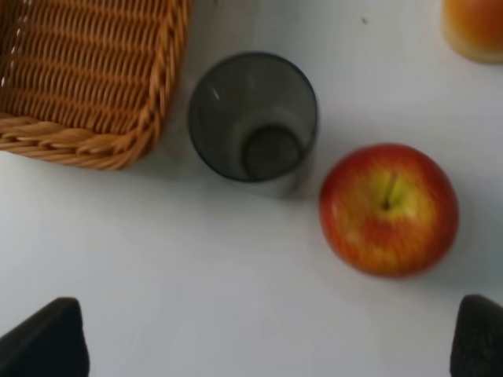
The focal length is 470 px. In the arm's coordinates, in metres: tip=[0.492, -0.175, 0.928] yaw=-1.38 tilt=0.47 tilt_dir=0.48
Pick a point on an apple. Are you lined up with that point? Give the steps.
Apple: at (390, 211)
Going straight down, the gripper lands at: (300, 253)
Gap right in the image ≈ 0.052 m
Gap up in the image ≈ 0.028 m
Image right, in the arm's axes = (cos(yaw), sin(yaw)) = (cos(-1.38), sin(-1.38)) = (0.190, -0.982)
Image up, in the arm's axes = (-sin(yaw), cos(yaw)) = (0.982, 0.190)
Move = gap right × image right + gap up × image up = 0.052 × (0.190, -0.982) + 0.028 × (0.982, 0.190) = (0.037, -0.046) m
Target = tip + move = (0.492, -0.175) + (0.037, -0.046) = (0.529, -0.221) m
Length of the move = √(0.037² + (-0.046)²) = 0.059 m
Lined up (within 0.02 m)? 0.059 ≥ 0.02, so no
